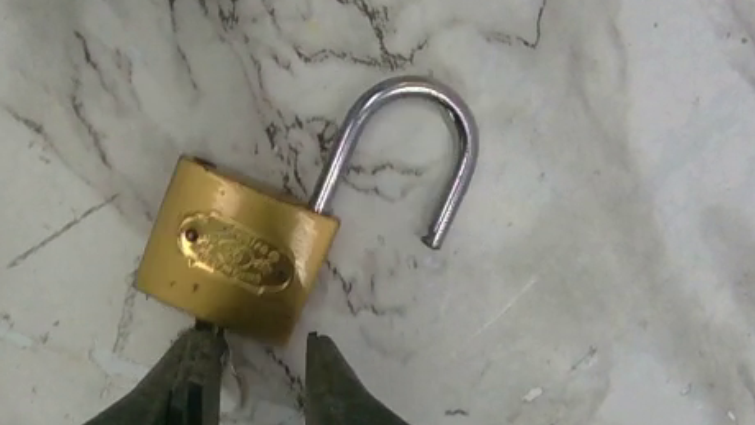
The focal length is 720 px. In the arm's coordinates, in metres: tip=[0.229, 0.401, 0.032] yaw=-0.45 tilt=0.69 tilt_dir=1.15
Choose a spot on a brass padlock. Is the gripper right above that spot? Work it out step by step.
Brass padlock: at (237, 242)
Spot straight below the gripper: (262, 341)
Error right in the image ≈ -0.005 m
Error up in the image ≈ 0.021 m
Image right, in the arm's axes = (cos(yaw), sin(yaw)) = (cos(-0.45), sin(-0.45)) = (0.900, -0.435)
Image up, in the arm's axes = (-sin(yaw), cos(yaw)) = (0.435, 0.900)
Move = error right × image right + error up × image up = -0.005 × (0.900, -0.435) + 0.021 × (0.435, 0.900) = (0.005, 0.021) m
New position = tip + move = (0.229, 0.401) + (0.005, 0.021) = (0.234, 0.422) m
Distance to move = √(0.005² + 0.021²) = 0.022 m
Lined up (within 0.02 m)? 0.022 ≥ 0.02, so no
